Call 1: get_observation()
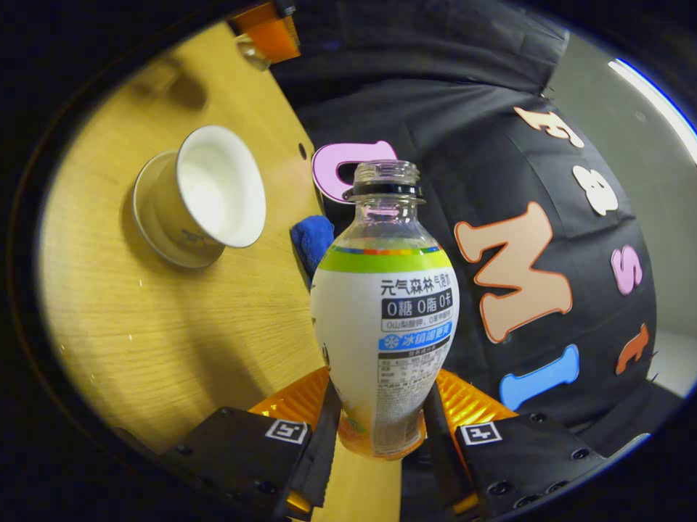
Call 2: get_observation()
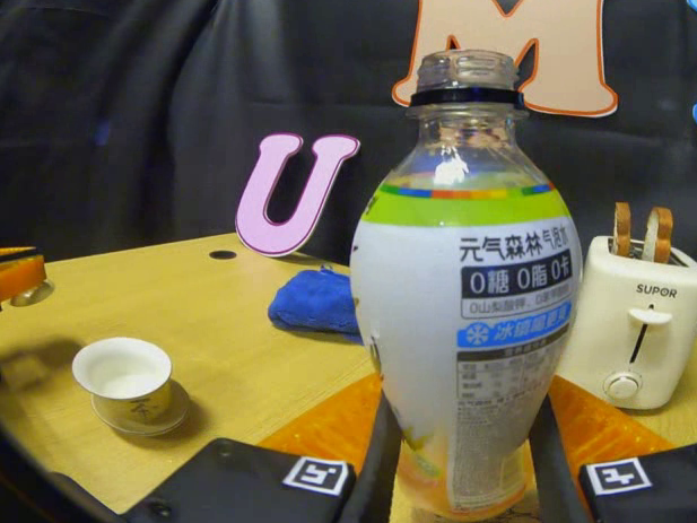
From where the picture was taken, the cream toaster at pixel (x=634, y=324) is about 23.0cm away.
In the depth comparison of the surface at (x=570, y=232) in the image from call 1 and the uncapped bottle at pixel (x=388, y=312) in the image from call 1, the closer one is the uncapped bottle at pixel (x=388, y=312) in the image from call 1.
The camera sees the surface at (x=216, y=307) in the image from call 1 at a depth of 19.3cm.
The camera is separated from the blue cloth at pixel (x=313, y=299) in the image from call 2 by 45.7cm.
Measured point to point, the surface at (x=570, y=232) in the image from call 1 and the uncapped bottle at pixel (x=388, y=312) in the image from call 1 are 90.6cm apart.
